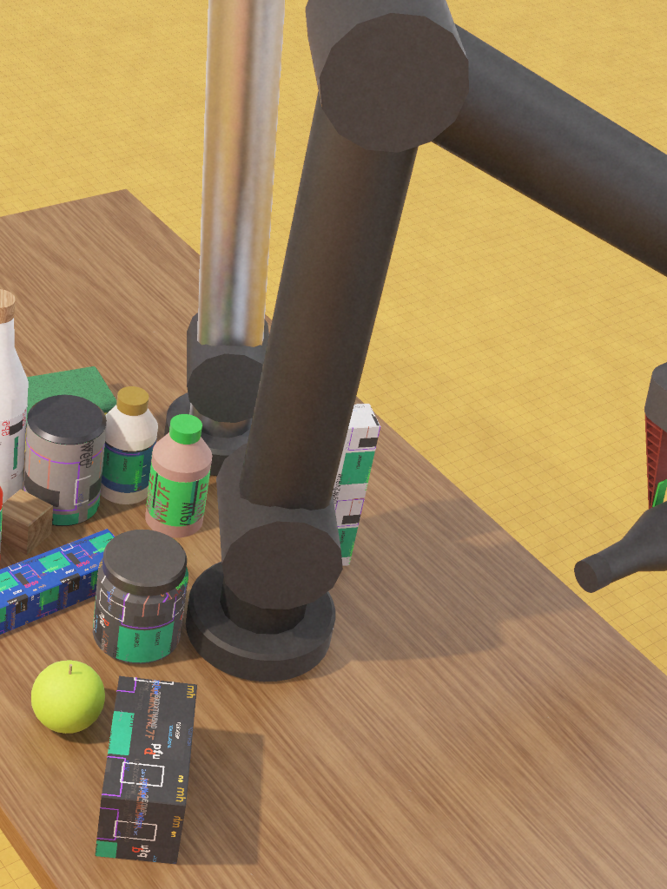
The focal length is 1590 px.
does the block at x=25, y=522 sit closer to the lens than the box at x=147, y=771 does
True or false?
False
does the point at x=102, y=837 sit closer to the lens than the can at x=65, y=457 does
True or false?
True
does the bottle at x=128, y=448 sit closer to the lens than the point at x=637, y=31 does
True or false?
True
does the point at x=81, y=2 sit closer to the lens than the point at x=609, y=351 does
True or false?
False
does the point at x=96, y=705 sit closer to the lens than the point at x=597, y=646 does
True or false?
True
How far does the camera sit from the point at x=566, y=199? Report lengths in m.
1.17 meters
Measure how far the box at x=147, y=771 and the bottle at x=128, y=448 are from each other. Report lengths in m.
0.40 meters
